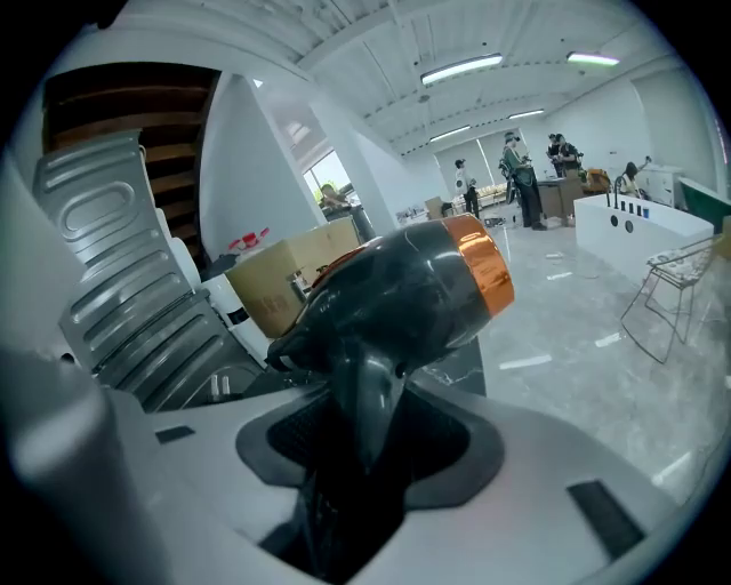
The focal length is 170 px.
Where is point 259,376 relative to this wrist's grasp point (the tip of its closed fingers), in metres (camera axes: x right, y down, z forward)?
(-0.279, 0.161, 0.274)

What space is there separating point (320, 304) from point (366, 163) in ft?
6.098

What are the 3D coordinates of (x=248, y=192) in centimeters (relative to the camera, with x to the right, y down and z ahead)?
(-93.3, -78.6, 105.0)

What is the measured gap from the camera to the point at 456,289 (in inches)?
2.84

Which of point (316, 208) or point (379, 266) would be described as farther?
point (316, 208)

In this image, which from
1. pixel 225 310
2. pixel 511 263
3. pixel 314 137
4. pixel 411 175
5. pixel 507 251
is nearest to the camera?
pixel 225 310

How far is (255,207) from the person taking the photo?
3.615 feet

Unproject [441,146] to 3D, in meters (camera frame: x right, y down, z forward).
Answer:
(2.098, -4.318, 3.898)

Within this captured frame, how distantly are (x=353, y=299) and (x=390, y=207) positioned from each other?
6.019ft

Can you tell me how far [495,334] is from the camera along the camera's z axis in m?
1.111

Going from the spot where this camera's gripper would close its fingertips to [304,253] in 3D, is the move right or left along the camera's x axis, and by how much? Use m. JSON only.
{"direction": "left", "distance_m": 0.234}

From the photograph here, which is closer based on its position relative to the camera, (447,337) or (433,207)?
(447,337)

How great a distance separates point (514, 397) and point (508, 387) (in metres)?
0.071

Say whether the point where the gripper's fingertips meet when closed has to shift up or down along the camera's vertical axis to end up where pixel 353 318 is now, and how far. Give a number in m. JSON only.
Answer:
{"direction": "up", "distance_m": 0.042}

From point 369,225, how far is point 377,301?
1965 mm

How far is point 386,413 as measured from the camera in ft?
0.247

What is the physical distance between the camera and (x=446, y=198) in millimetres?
4669

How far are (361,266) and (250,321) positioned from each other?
134.7 centimetres

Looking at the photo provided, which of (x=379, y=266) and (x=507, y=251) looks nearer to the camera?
(x=379, y=266)

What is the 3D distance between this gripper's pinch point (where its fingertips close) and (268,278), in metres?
0.667

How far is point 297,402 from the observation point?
0.067 metres

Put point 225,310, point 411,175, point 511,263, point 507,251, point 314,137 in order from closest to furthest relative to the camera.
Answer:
point 225,310
point 511,263
point 507,251
point 314,137
point 411,175

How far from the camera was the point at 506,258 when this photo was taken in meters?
1.836

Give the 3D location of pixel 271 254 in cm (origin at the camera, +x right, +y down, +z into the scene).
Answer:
(-35.9, -14.7, 57.1)

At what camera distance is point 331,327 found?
0.088 meters

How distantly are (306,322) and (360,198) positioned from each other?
1.832 meters

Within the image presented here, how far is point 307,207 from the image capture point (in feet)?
3.289
